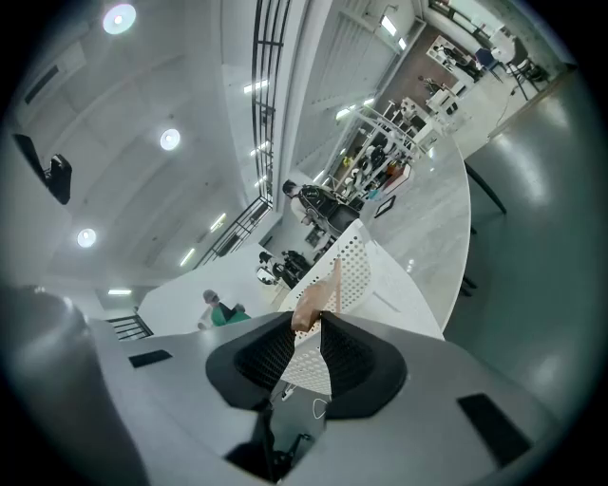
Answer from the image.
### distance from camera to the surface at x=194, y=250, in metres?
Around 4.8 m.

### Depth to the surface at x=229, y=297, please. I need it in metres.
Around 2.8 m.

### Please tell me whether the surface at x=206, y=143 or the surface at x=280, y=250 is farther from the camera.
The surface at x=280, y=250.

